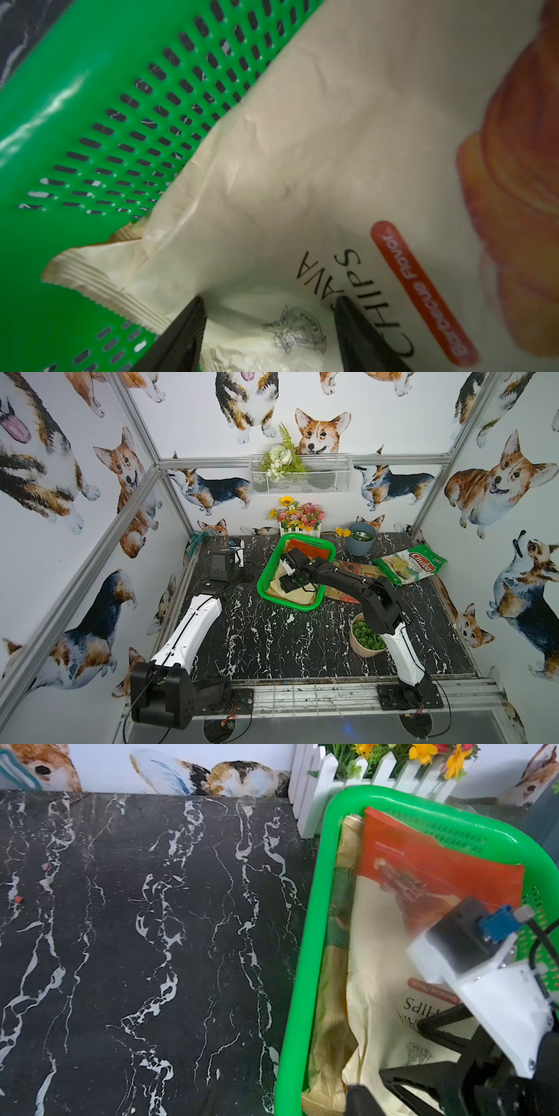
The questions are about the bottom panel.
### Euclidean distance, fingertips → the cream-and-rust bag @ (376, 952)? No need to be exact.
21 cm

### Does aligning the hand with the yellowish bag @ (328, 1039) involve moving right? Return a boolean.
True

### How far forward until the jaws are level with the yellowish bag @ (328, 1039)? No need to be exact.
13 cm

